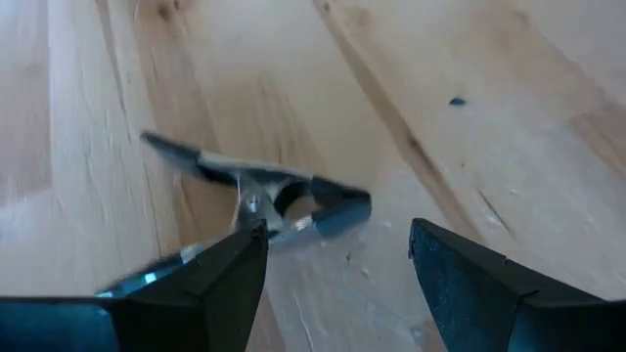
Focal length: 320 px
The image puts point (530, 220) at a depth of 4.9 in.
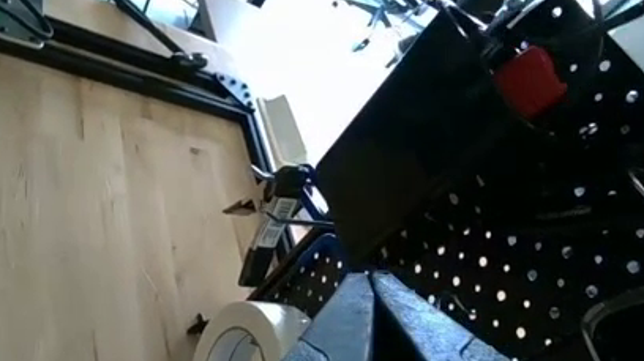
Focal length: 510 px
The image puts point (247, 14) at a depth of 48.9 in.
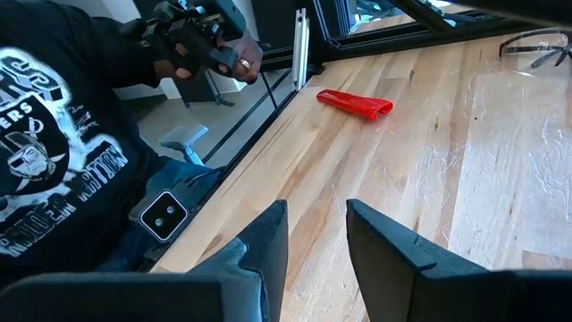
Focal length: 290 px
The image puts point (253, 246) at a depth of 2.7 in.
